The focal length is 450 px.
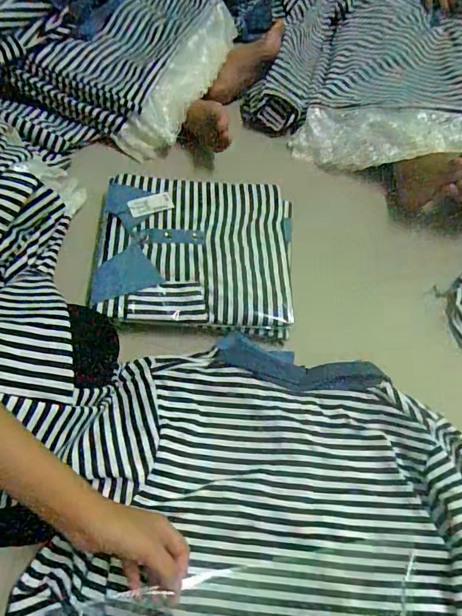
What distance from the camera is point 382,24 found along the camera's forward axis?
3.103 feet

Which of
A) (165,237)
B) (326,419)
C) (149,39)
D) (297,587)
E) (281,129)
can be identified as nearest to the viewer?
(297,587)

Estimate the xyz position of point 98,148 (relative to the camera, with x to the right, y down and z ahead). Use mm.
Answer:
(-241, -290, 803)

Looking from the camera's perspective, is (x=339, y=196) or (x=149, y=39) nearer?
(x=149, y=39)

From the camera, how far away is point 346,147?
33.44 inches

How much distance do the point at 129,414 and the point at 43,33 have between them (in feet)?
2.15

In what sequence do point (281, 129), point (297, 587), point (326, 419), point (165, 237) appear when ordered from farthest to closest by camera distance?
1. point (281, 129)
2. point (165, 237)
3. point (326, 419)
4. point (297, 587)

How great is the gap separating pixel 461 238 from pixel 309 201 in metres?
0.29

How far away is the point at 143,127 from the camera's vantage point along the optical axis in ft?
2.60

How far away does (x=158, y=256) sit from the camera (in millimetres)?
653

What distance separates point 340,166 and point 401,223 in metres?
0.16

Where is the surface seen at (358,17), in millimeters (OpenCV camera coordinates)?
(275, -631, 979)

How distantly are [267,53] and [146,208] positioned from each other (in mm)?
455

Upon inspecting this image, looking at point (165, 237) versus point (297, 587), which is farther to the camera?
point (165, 237)

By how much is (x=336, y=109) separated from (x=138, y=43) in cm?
38.4

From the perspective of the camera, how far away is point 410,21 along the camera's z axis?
0.93m

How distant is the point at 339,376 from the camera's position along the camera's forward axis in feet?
2.01

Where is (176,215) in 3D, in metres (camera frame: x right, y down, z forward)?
(-0.085, -0.142, 0.690)

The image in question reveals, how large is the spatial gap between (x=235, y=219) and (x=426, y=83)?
525mm

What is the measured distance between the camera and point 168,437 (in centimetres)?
53.8

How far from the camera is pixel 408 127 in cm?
80.2

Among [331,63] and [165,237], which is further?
[331,63]

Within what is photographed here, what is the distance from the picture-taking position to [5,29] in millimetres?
694
